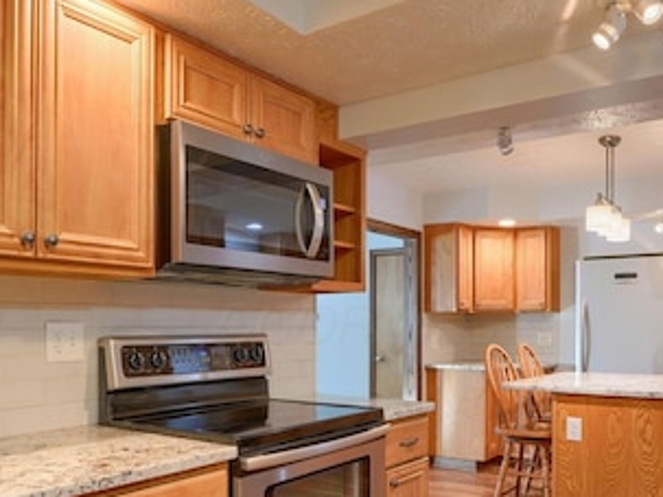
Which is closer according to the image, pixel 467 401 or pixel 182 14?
pixel 182 14

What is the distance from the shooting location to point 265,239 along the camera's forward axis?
7.19 ft

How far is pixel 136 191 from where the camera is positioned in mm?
1911

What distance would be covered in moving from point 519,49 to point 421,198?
11.2ft

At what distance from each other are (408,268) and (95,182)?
154 inches

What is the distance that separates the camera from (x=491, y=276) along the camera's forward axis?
5.43m

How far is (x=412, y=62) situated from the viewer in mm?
2268

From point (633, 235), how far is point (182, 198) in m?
4.38

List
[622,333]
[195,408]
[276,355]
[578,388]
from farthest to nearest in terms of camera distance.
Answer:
[622,333], [578,388], [276,355], [195,408]

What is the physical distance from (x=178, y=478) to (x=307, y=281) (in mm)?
1079

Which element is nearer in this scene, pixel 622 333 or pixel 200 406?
pixel 200 406

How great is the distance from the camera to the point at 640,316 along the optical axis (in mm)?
5051

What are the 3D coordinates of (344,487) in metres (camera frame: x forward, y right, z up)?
(2.04, 0.05, -0.79)

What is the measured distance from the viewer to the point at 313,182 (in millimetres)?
2391

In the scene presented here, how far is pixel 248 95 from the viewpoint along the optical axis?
2.32m

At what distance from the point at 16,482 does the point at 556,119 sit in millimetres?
2164

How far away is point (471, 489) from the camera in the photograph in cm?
444

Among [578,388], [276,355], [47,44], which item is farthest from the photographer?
[578,388]

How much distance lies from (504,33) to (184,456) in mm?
1553

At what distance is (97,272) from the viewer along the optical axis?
6.01 feet

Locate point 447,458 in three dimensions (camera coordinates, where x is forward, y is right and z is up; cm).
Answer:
(517, 98, -178)

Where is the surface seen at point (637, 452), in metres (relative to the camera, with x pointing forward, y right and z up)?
(3.01, 1.52, -1.01)
